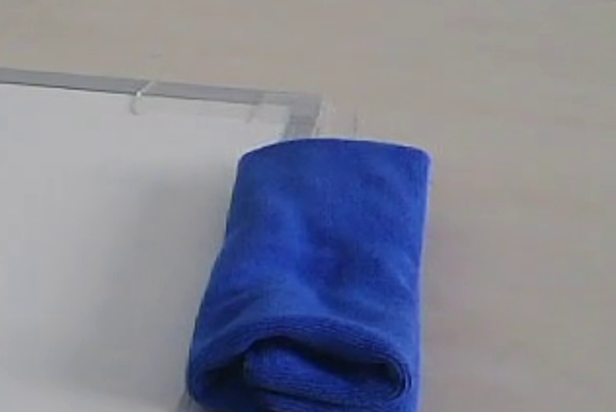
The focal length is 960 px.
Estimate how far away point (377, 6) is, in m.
0.630
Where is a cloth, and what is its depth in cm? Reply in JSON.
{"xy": [322, 288], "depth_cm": 36.4}
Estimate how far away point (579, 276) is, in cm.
40.0
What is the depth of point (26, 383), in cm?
36.7
